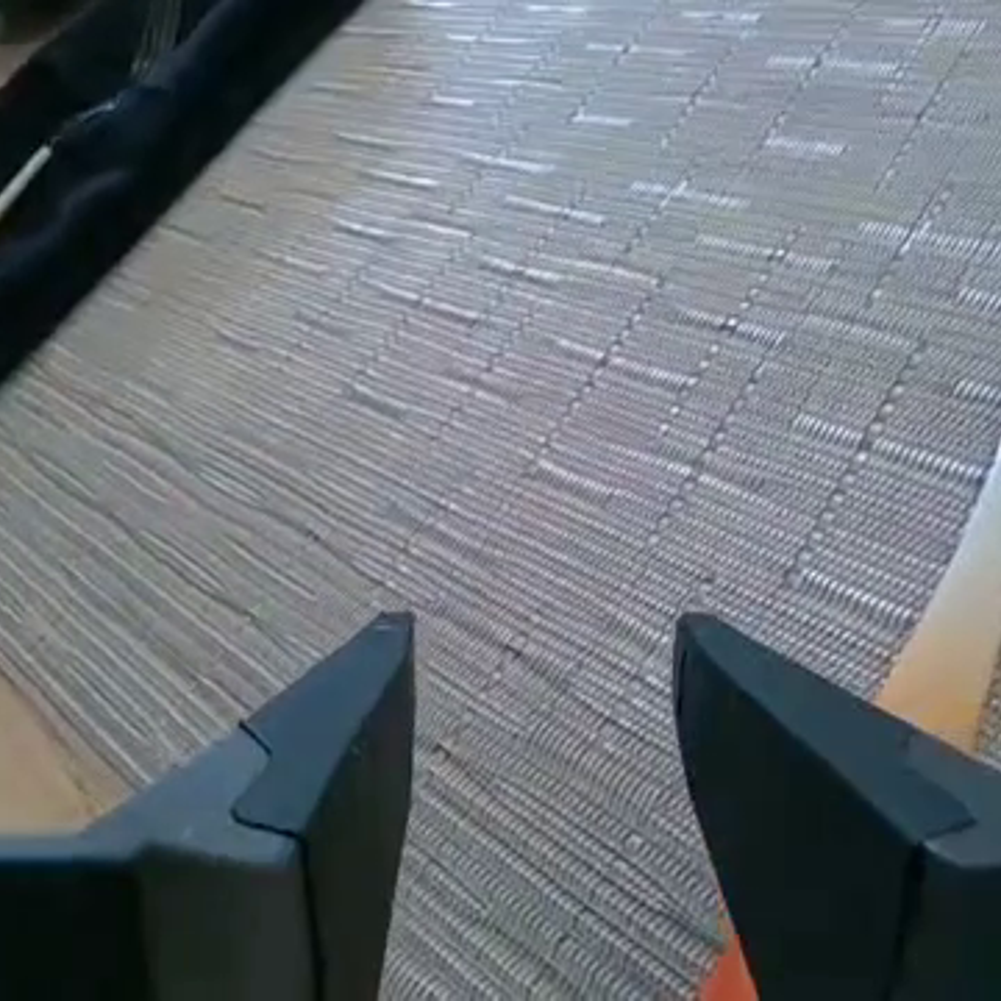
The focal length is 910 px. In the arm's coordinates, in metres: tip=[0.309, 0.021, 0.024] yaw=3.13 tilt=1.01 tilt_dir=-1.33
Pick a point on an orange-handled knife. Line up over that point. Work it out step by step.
Orange-handled knife: pixel (988, 529)
Spot straight below the gripper: (643, 760)
Offset right in the image ≈ 0.057 m
Offset up in the image ≈ 0.029 m
Image right, in the arm's axes = (cos(yaw), sin(yaw)) = (cos(3.13), sin(3.13)) = (-1.000, 0.012)
Image up, in the arm's axes = (-sin(yaw), cos(yaw)) = (-0.012, -1.000)
Move = offset right × image right + offset up × image up = 0.057 × (-1.000, 0.012) + 0.029 × (-0.012, -1.000) = (-0.057, -0.028) m
Goal = tip + move = (0.309, 0.021) + (-0.057, -0.028) = (0.252, -0.007) m
Distance to move = √((-0.057)² + (-0.028)²) = 0.064 m
Lined up already (within 0.02 m)? 0.064 ≥ 0.02, so no
